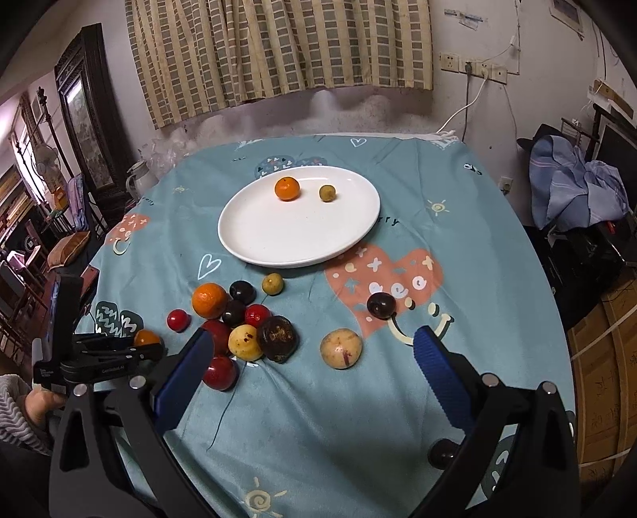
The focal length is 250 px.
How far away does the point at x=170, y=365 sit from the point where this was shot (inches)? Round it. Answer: 3 in.
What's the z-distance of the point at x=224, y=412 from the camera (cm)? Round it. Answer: Its depth is about 20 cm.
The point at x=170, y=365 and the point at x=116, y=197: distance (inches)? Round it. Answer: roughly 75 in
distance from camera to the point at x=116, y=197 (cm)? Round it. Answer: The depth is 129 cm.
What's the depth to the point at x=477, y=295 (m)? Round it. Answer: It's roughly 0.24 m from the lens.
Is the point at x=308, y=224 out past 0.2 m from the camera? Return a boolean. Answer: true
